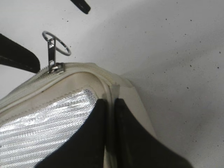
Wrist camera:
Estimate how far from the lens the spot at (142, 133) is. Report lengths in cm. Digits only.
7.8

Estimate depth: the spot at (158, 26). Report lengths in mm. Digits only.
211

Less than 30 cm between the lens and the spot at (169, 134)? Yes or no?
yes

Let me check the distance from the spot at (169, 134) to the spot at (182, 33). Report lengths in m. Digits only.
0.118

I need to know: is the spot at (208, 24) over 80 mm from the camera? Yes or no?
yes

